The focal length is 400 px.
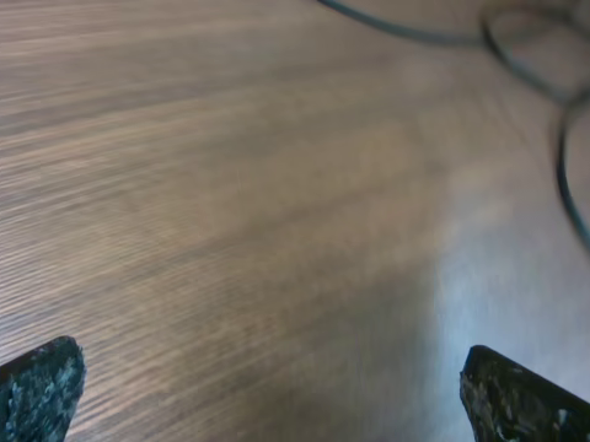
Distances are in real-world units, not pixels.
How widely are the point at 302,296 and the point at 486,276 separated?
129mm

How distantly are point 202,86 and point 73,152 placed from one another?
9.1 centimetres

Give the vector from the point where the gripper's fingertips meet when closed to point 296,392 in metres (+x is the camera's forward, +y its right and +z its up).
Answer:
(0.099, 0.006, -0.050)

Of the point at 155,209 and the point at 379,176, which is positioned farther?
the point at 379,176

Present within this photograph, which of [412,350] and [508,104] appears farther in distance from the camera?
[508,104]

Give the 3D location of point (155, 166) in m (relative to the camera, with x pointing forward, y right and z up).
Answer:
(0.222, -0.079, 0.031)

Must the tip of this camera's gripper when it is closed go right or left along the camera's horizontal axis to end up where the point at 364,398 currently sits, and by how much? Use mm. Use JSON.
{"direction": "right", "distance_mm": 40}

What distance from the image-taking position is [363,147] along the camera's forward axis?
27.8 cm

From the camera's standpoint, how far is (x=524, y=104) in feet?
1.19

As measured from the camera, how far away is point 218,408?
0.18 metres

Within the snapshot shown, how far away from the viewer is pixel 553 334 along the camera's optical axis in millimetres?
261

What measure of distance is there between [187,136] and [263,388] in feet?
0.48

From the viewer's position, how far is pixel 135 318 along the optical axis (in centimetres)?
18.4

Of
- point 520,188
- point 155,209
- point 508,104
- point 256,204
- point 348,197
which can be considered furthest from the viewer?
point 508,104

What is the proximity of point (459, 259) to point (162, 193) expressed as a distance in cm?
18.9

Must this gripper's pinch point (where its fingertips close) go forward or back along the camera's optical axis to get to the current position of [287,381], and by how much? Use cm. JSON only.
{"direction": "forward", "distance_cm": 9.9}

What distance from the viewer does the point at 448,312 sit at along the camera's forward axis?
0.24m

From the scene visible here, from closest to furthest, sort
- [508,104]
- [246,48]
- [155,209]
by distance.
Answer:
[155,209] → [246,48] → [508,104]

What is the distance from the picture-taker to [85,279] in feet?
0.60

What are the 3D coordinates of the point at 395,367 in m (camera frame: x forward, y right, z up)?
(0.216, 0.054, -0.079)

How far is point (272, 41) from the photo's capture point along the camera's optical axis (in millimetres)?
296

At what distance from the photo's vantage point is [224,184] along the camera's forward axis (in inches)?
9.08

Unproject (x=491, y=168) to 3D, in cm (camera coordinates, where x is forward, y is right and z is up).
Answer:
(31.1, 15.0, 4.0)

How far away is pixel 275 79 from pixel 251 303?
16.1 cm

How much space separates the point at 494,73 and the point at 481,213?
6.40 inches

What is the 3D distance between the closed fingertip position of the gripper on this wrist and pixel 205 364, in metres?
0.10

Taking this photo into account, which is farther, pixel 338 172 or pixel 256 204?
pixel 338 172
